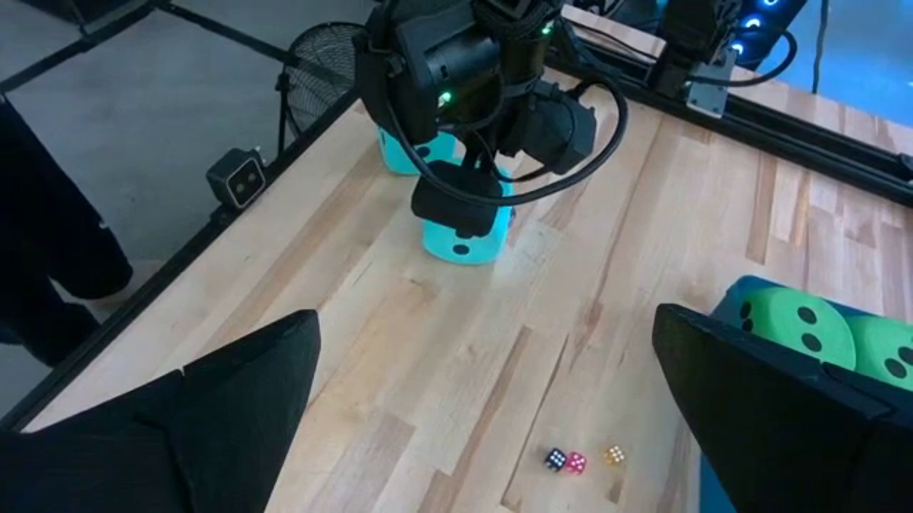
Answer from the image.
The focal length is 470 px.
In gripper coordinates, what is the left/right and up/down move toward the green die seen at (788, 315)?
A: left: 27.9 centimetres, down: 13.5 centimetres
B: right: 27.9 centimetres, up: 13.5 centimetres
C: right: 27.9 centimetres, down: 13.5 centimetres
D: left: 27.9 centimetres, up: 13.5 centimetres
C
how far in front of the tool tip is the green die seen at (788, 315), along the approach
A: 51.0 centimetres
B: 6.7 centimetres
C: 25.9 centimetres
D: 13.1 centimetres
C
